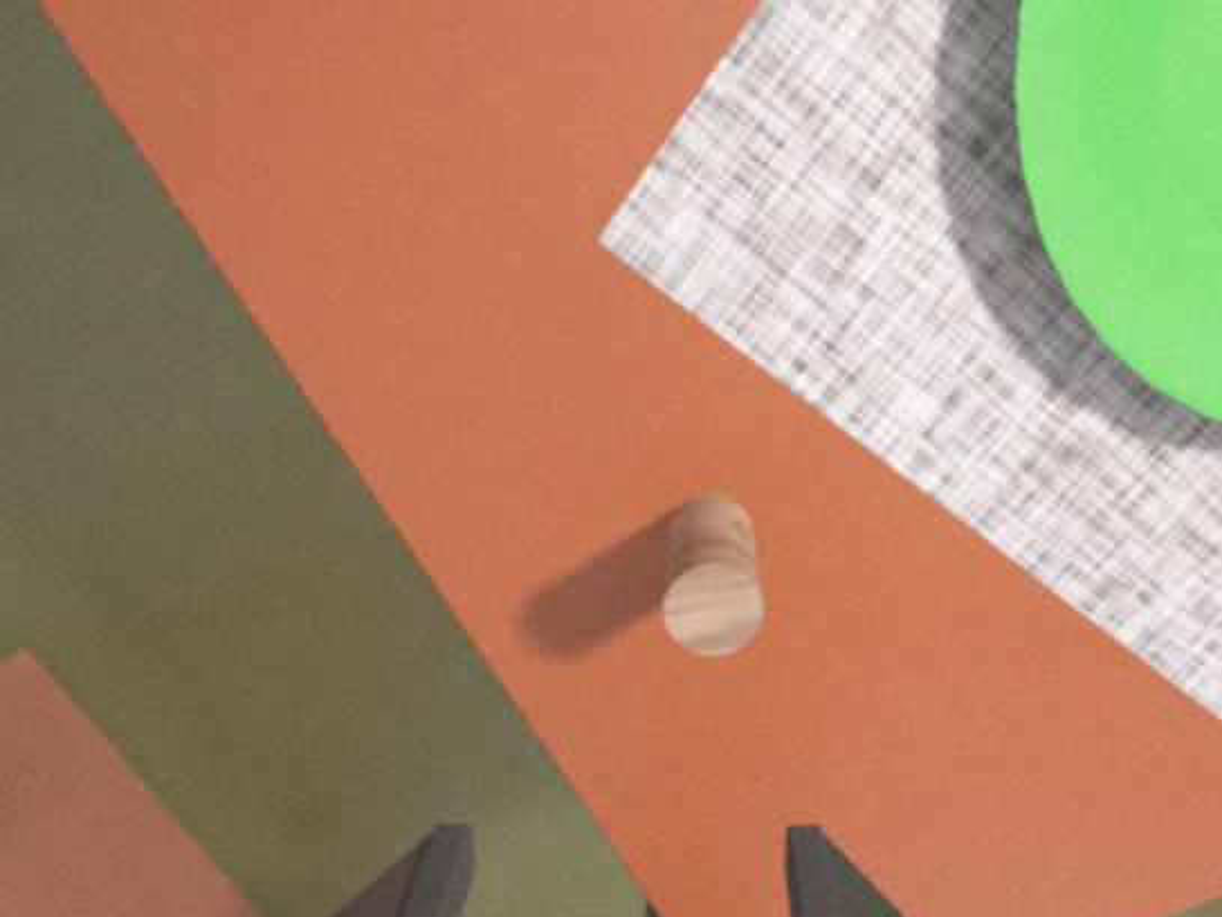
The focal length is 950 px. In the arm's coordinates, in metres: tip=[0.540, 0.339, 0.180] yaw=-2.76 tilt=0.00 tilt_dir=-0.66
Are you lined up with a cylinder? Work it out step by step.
Cylinder: pixel (713, 576)
Where the gripper would land: (666, 505)
Error right in the image ~ 0.016 m
Error up in the image ~ 0.001 m
Image right, in the arm's axes = (cos(yaw), sin(yaw)) = (cos(-2.76), sin(-2.76)) = (-0.928, -0.372)
Image up, in the arm's axes = (-sin(yaw), cos(yaw)) = (0.372, -0.928)
Move = error right * image right + error up * image up = 0.016 * (-0.928, -0.372) + 0.001 * (0.372, -0.928) = (-0.014, -0.007) m
New position = tip + move = (0.540, 0.339) + (-0.014, -0.007) = (0.526, 0.332) m
Length of the move = sqrt((-0.014)**2 + (-0.007)**2) = 0.016 m
Lined up (within 0.02 m)? 0.016 < 0.02, so yes
